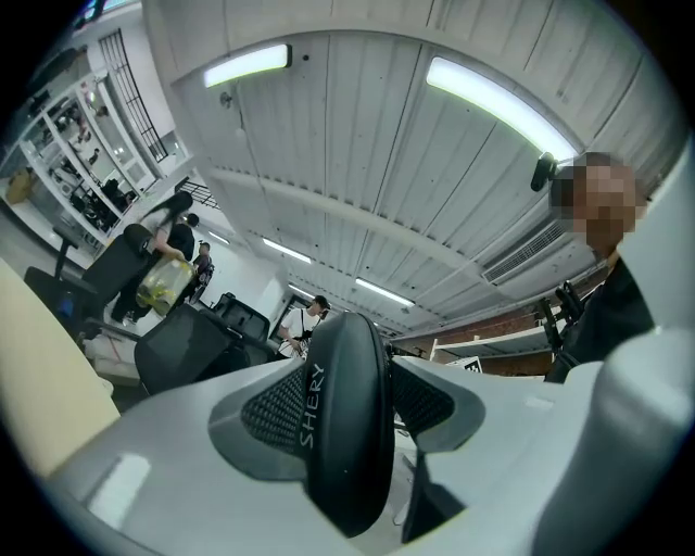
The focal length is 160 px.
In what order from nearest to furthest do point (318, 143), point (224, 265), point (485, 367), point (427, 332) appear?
point (318, 143) < point (485, 367) < point (427, 332) < point (224, 265)

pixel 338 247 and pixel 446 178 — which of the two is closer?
pixel 446 178

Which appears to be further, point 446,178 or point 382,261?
point 382,261

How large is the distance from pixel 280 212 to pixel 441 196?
275.4 centimetres

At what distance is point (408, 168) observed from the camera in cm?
141.5

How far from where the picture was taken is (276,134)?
1550 millimetres

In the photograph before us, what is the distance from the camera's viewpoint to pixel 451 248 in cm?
198.6

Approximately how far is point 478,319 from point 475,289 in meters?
0.57

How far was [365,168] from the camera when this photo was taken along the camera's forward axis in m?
1.61

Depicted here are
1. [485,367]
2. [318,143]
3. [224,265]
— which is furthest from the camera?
[224,265]

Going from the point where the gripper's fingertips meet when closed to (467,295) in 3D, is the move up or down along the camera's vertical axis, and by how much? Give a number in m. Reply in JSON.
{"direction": "down", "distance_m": 0.275}

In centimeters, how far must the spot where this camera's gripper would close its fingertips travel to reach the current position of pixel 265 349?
96.3

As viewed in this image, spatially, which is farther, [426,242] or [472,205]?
[426,242]

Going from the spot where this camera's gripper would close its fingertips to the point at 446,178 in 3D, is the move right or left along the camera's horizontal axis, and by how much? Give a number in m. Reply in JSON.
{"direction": "right", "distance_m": 0.964}

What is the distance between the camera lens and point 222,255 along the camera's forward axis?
4843mm

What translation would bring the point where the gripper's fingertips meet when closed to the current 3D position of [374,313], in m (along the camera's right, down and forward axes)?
(0.908, 1.143, 5.369)

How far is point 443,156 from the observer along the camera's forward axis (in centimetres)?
115.9

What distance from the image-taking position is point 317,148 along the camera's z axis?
5.203 feet

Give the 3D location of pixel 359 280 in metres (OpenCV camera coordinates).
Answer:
(0.245, 0.046, 3.131)

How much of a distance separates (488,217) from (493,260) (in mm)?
718

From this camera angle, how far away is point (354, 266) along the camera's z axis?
3.52 metres

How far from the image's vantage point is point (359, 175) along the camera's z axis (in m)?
1.71

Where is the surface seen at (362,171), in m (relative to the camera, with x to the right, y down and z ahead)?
(0.168, -1.211, 1.652)

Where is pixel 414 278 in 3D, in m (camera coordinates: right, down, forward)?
(1.251, 0.004, 2.933)

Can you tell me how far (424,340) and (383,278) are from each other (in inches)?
94.30

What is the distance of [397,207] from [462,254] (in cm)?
110.3

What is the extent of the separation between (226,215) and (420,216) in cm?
431.7
